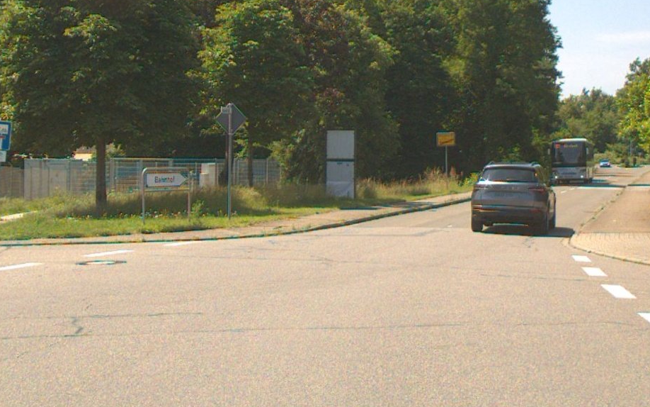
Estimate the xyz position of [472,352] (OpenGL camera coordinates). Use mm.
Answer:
(1153, -1105, -9062)

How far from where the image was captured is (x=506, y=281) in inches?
572

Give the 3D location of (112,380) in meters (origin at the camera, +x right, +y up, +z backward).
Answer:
(-1.45, -1.14, -7.83)

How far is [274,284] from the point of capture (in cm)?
1359

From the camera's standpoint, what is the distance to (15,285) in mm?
14005

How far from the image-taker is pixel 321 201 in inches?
1487

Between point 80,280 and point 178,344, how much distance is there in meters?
5.55

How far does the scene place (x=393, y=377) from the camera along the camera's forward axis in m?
8.06

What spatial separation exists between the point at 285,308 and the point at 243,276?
3291mm

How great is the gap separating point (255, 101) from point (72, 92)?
8169 mm

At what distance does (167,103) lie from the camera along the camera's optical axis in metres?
34.4

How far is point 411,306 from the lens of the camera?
38.8 ft

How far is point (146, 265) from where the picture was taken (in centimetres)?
1677

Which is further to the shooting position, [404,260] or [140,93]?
[140,93]

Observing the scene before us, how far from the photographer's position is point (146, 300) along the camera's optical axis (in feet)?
40.4

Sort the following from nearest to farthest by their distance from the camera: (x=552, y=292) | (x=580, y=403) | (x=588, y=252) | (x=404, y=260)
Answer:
(x=580, y=403), (x=552, y=292), (x=404, y=260), (x=588, y=252)

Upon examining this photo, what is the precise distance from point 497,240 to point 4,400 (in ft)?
56.1

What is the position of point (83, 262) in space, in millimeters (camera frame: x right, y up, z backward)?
(-3742, -869, -17683)

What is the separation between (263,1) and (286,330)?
2937 cm

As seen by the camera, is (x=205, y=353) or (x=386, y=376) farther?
(x=205, y=353)

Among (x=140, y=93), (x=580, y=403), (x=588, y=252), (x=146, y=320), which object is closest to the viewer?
(x=580, y=403)

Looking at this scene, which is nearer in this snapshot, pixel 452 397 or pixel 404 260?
pixel 452 397

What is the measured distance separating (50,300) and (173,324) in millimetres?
2352
